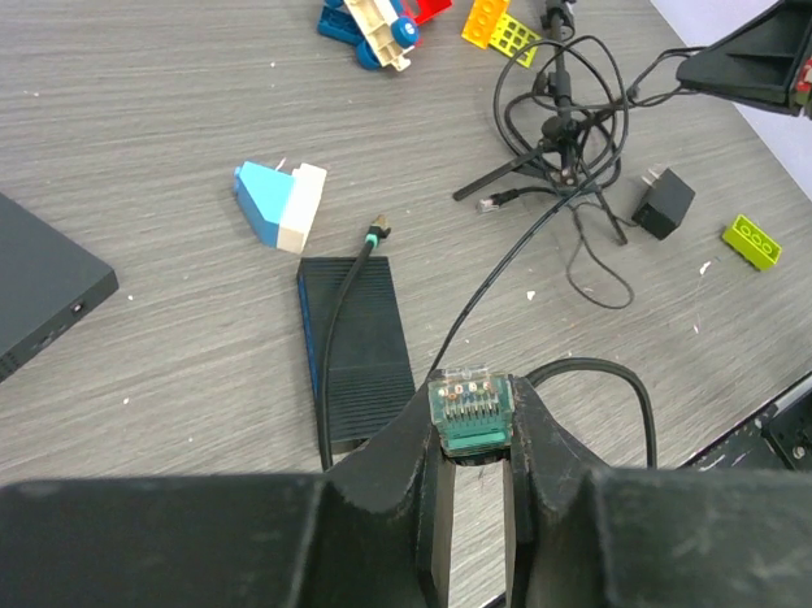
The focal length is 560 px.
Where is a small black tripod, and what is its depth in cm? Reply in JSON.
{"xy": [560, 142], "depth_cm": 54.2}
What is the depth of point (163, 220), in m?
0.406
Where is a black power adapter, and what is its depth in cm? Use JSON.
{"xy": [667, 200], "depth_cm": 59.4}
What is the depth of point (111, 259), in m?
0.379
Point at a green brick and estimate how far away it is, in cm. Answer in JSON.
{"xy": [743, 234], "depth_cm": 63.8}
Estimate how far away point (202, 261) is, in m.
0.402
